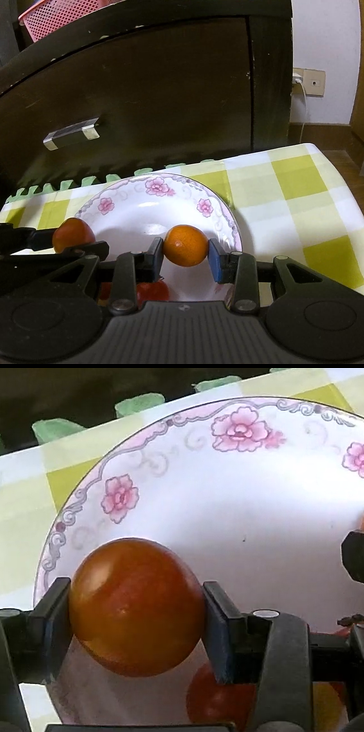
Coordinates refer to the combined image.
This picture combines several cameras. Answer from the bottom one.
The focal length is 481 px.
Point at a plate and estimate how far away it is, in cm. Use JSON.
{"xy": [244, 428], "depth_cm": 21.4}
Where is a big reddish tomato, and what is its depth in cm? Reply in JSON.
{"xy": [136, 607], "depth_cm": 12.6}
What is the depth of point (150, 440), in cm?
20.6
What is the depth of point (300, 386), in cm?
25.7
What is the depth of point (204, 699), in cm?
14.5
